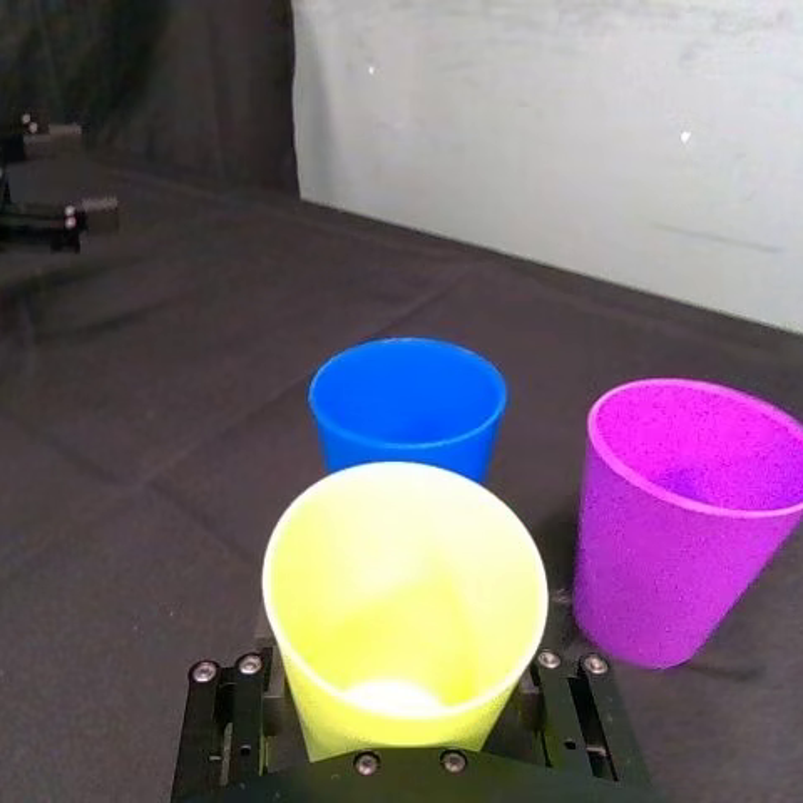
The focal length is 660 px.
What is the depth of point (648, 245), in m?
0.692
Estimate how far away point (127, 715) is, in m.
0.213
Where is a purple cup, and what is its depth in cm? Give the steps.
Position in the image: (703, 475)
Edge pixels: (575, 614), (752, 396)
Apparent size = sqrt((752 - 575)**2 + (614 - 396)**2) = 281 px
Physical size ~ 9.4 cm
Depth = focal length * physical size / apparent size = 660 * 9.4 / 281 = 22.1 cm
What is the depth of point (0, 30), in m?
0.697
